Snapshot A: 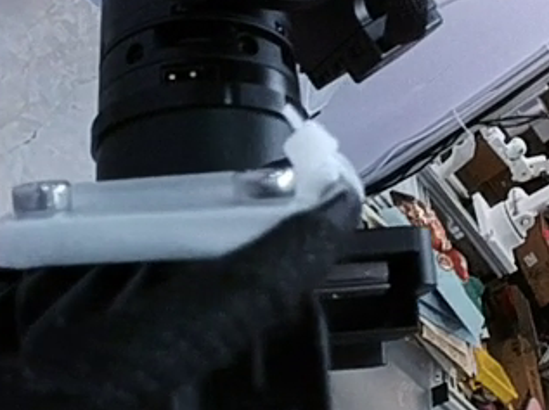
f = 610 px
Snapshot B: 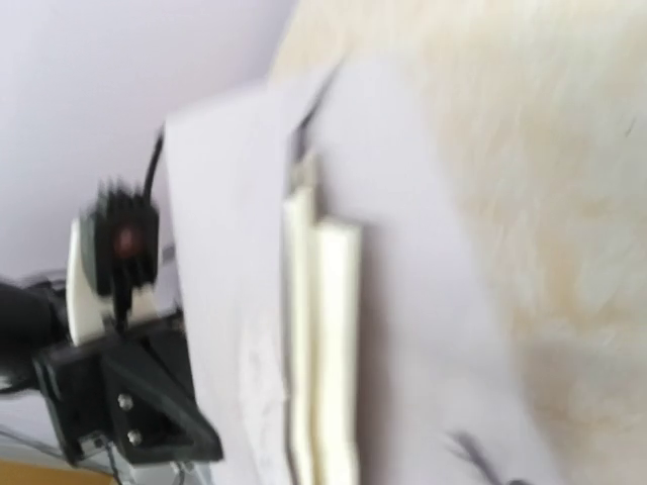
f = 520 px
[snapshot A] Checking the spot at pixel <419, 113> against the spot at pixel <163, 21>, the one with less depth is the spot at pixel <163, 21>.
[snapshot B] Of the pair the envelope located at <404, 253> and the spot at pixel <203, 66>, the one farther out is the spot at pixel <203, 66>.
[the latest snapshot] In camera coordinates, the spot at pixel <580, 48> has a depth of 286 mm.
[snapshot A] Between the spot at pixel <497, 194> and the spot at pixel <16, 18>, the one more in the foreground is the spot at pixel <16, 18>.
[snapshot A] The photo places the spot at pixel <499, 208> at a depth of 1393 mm.
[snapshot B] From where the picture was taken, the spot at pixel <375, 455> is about 347 mm away.
